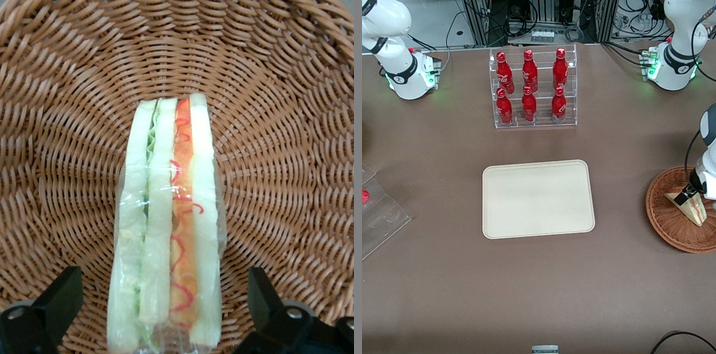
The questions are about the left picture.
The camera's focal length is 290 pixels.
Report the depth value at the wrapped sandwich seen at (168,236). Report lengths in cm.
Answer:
roughly 13.5 cm
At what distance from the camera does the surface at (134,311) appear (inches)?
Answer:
roughly 4.6 in
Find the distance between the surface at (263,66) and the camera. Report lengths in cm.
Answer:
roughly 20.9 cm
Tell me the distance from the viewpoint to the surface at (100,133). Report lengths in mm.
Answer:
roughly 216 mm
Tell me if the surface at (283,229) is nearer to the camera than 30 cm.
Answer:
yes
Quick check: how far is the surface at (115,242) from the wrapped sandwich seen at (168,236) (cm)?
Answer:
roughly 2.6 cm
